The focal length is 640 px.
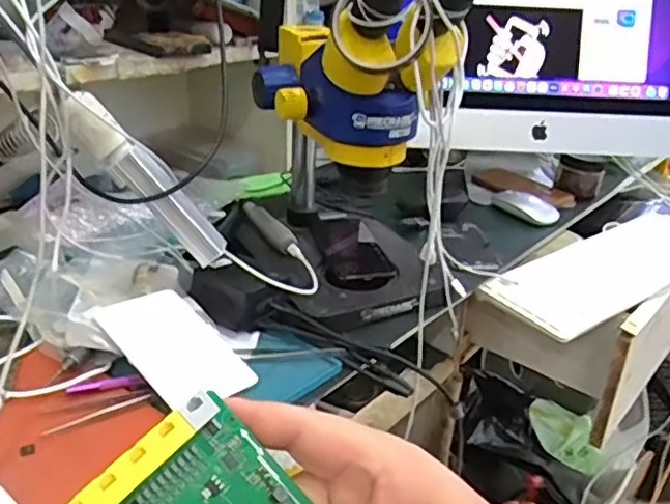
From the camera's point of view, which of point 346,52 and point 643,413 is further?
point 643,413

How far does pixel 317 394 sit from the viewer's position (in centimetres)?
62.3

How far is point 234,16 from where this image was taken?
890mm

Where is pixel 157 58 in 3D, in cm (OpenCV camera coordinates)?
(-21.9, -23.9, 80.0)

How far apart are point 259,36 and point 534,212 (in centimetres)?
49.2

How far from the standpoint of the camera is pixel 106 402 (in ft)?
1.795

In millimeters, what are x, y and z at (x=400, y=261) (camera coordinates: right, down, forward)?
(80, 12, 793)

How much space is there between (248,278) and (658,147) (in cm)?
73.2

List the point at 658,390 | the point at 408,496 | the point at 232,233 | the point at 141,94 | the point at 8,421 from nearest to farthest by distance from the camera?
1. the point at 408,496
2. the point at 8,421
3. the point at 232,233
4. the point at 141,94
5. the point at 658,390

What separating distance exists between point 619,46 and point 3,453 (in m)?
1.025

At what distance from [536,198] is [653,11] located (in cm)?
33.2

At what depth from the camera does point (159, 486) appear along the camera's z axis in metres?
0.250

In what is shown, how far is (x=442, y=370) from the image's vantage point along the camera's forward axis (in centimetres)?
92.4

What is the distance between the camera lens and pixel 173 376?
55.6 centimetres

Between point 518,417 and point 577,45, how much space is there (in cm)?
73.8

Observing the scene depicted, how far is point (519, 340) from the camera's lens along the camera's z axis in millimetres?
901

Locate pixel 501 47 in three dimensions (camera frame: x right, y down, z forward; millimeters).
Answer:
(262, -321, 1010)

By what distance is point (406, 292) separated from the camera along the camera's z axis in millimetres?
723

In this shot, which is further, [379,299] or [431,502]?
[379,299]

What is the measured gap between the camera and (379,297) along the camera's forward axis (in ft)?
2.359

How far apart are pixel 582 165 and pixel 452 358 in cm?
41.7

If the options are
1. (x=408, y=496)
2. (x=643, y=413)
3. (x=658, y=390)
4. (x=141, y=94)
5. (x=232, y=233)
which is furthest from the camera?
(x=658, y=390)

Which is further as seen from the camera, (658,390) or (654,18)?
(658,390)
